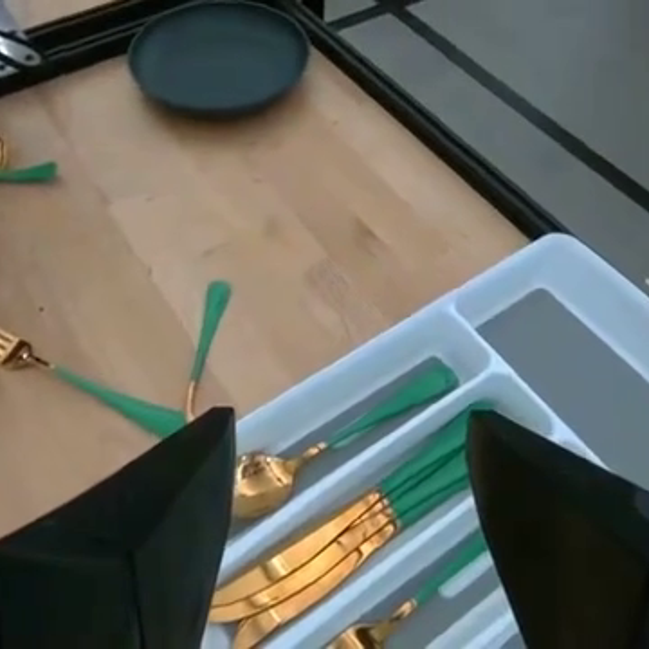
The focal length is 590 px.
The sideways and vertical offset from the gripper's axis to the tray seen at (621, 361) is 0.24 metres to the right and 0.13 metres down.
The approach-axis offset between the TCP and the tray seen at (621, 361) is 0.31 metres.
